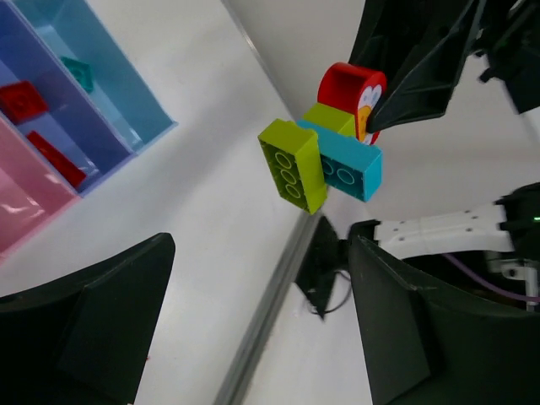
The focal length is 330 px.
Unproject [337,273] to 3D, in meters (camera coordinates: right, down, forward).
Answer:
(0.153, 0.154, 0.746)

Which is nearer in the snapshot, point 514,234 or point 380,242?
point 514,234

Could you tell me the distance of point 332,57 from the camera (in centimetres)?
69.3

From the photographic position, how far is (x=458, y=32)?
23.2cm

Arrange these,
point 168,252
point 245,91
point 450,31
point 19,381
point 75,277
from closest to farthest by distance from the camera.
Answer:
point 19,381
point 75,277
point 168,252
point 450,31
point 245,91

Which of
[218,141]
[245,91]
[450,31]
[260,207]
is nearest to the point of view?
[450,31]

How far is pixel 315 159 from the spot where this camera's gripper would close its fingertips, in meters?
0.082

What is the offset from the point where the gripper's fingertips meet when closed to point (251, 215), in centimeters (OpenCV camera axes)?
(-2.5, 0.1, 42.4)

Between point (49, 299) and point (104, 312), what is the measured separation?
0.063ft

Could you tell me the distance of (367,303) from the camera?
4.61 inches

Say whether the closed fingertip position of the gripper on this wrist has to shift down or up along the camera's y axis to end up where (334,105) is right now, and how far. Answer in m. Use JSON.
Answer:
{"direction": "up", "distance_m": 0.085}

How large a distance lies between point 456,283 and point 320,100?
434 mm

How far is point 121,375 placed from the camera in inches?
4.01

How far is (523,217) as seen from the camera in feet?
1.482

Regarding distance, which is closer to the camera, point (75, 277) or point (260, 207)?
point (75, 277)

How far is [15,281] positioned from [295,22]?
645mm

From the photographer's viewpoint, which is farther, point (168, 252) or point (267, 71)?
point (267, 71)

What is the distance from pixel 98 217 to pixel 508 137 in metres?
0.762

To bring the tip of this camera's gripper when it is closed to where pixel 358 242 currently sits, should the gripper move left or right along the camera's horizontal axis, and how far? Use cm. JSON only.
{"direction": "right", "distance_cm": 4.1}

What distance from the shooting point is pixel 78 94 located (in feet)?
1.034

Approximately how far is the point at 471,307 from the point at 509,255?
50.9 cm

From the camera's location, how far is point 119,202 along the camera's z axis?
394 mm

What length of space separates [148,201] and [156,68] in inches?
7.96

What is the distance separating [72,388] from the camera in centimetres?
8.0

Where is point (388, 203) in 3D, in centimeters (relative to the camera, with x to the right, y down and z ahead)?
(32.0, -0.5, 89.3)

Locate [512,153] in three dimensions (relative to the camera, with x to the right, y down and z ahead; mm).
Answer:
(512, -109, 691)

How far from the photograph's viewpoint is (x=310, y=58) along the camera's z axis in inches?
27.91
